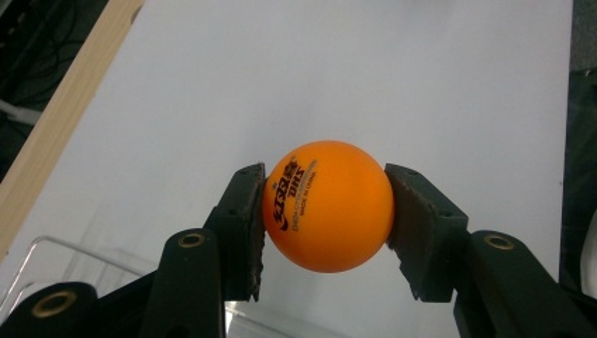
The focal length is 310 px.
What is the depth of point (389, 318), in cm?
24.1
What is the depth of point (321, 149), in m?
0.081
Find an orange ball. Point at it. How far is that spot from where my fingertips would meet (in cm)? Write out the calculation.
Where the fingertips would meet: at (324, 189), depth ~ 11.4 cm
Orange ball: at (328, 197), depth ~ 7.1 cm
Ahead = object depth - fingertip depth = 7.1 - 11.4 = -4.3 cm
Right of the fingertips ~ -0.3 cm
Down from the fingertips ~ -0.1 cm
Distance = sqrt(ahead**2 + right**2 + down**2) = sqrt((-4.3)**2 + (-0.3)**2 + (-0.1)**2) = 4.3 cm
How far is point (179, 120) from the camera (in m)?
0.346
